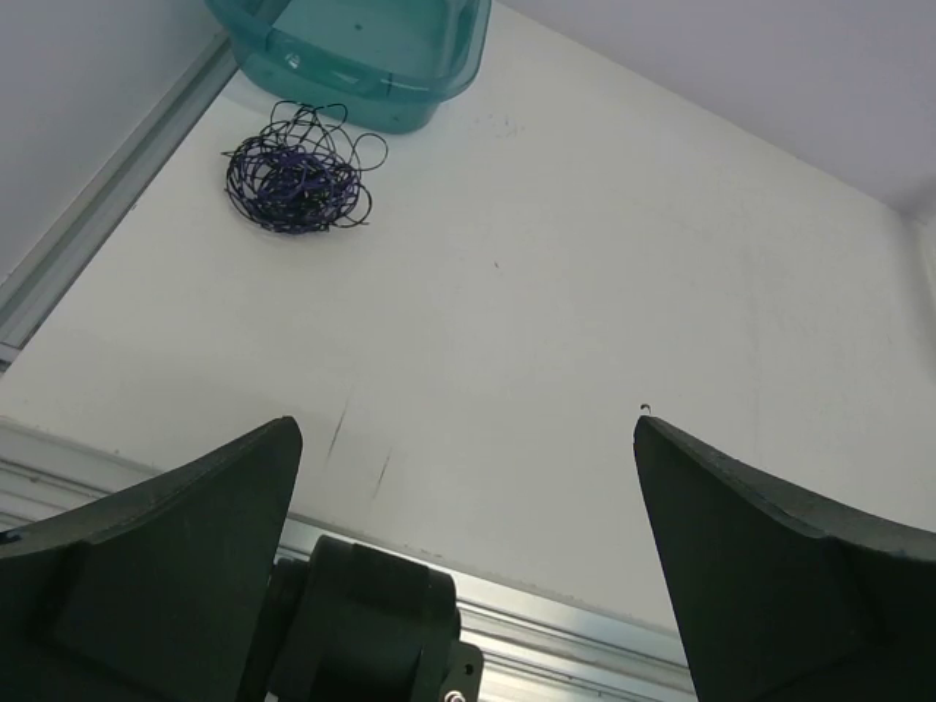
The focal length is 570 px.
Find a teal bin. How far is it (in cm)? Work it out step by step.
Pixel: (372, 69)
Endpoints: (240, 66), (478, 66)
Size in pixels = 478 − 240 = 238 px
Real size ≈ 21.9 cm
Distance = focal length × real size ÷ size in pixels = 570 × 21.9 ÷ 238 = 52.4 cm
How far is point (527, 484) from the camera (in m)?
0.45
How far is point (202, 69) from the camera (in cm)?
54.9
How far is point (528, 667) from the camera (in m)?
0.39
